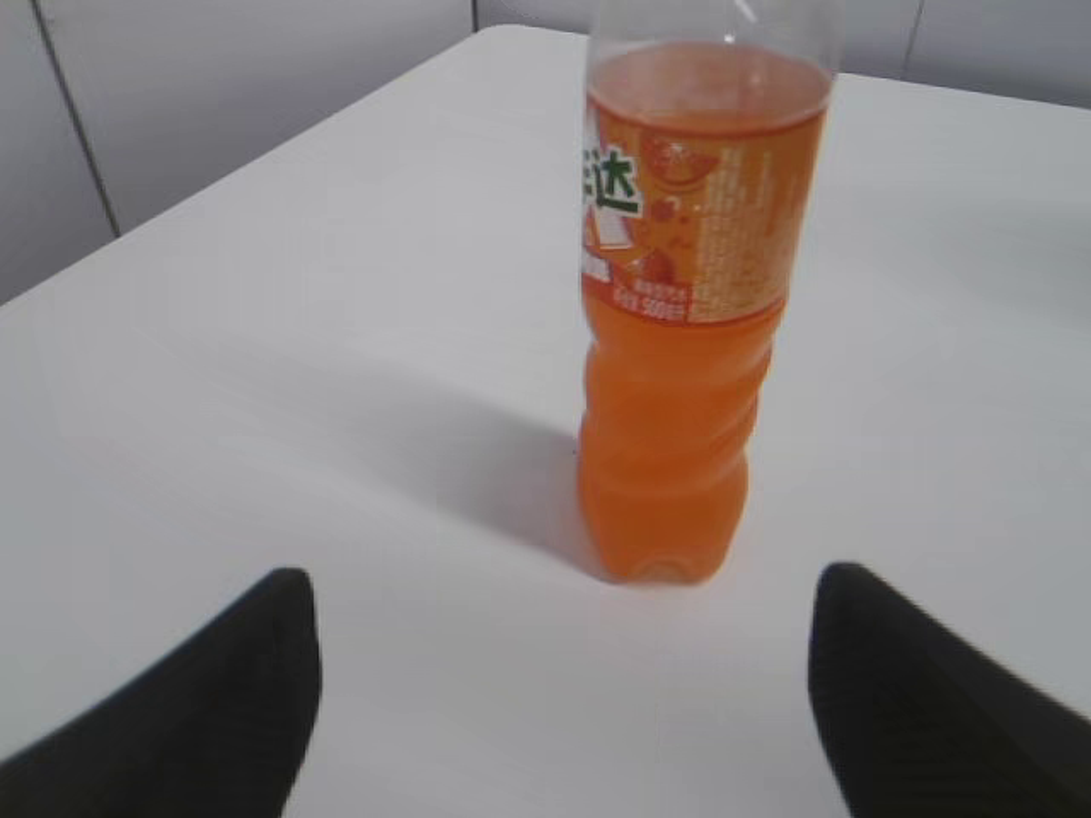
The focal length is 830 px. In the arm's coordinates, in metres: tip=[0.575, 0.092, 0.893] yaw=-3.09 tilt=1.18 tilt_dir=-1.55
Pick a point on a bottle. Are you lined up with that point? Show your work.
Bottle: pixel (691, 341)
Spot straight below the gripper: below the picture
Offset right in the picture ≈ 0.041 m
Offset up in the picture ≈ 0.123 m
Picture right, in the arm's axes = (cos(yaw), sin(yaw)) = (cos(-3.09), sin(-3.09)) = (-0.999, -0.052)
Picture up, in the arm's axes = (-sin(yaw), cos(yaw)) = (0.052, -0.999)
Move = offset right · picture right + offset up · picture up = 0.041 · (-0.999, -0.052) + 0.123 · (0.052, -0.999) = (-0.035, -0.125) m
New position = tip + move = (0.575, 0.092) + (-0.035, -0.125) = (0.540, -0.033) m
Length of the move = √((-0.035)² + (-0.125)²) = 0.130 m
Lined up (within 0.02 m)? 0.130 ≥ 0.02, so no
